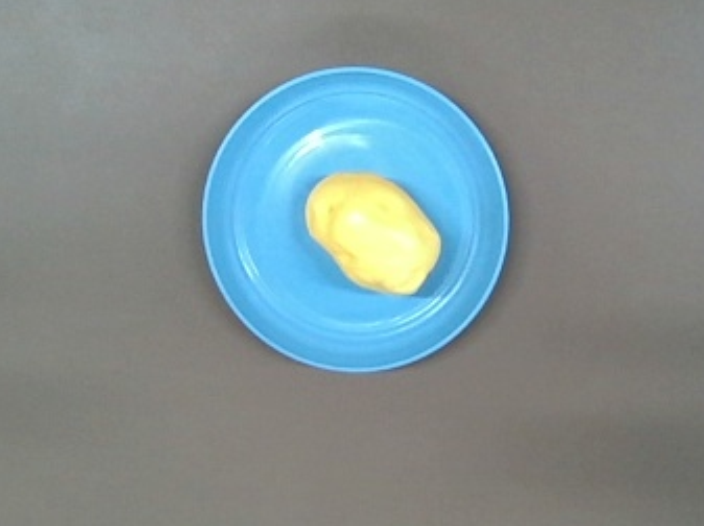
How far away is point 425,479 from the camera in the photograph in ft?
1.857

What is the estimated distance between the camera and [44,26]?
547 millimetres

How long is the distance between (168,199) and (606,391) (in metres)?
0.327

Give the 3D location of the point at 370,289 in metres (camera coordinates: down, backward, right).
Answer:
(0.017, -0.542, 0.013)

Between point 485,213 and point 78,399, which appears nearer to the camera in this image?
point 485,213

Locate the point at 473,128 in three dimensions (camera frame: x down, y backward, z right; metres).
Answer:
(-0.086, -0.515, 0.078)

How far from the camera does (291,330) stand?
54.5 cm

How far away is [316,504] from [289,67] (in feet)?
0.995

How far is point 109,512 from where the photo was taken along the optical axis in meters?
0.590

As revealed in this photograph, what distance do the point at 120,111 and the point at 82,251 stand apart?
99 millimetres

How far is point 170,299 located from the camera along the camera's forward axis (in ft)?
1.854

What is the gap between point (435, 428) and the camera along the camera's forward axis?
0.561 m

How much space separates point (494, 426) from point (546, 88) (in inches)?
9.15

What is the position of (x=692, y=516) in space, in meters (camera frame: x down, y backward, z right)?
(0.178, -0.552, 0.239)

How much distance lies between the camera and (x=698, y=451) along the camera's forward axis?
1.791 ft

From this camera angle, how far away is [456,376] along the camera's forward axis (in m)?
0.555

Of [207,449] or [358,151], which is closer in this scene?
[358,151]

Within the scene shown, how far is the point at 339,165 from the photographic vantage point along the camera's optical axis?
0.534 metres

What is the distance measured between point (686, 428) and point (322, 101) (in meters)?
0.333

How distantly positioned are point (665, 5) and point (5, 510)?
57.7 centimetres

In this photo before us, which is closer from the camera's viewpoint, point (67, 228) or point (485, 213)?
point (485, 213)
